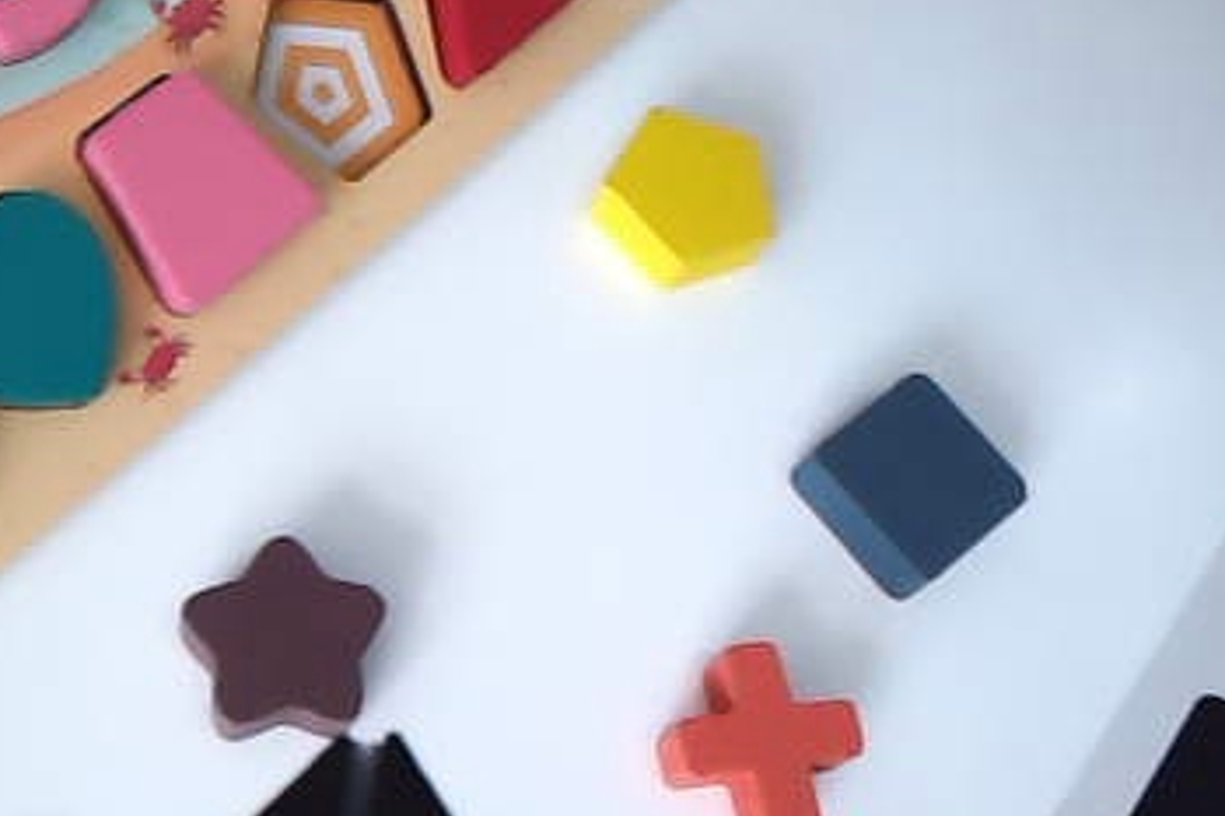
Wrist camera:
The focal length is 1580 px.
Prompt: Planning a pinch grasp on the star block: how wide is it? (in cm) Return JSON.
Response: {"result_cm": 3}

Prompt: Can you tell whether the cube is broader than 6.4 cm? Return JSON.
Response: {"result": false}

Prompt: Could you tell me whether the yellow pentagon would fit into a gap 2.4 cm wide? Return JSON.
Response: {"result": false}

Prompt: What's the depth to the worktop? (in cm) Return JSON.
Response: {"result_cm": 29}

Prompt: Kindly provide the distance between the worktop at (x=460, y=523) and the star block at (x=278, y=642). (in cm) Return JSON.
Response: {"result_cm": 4}

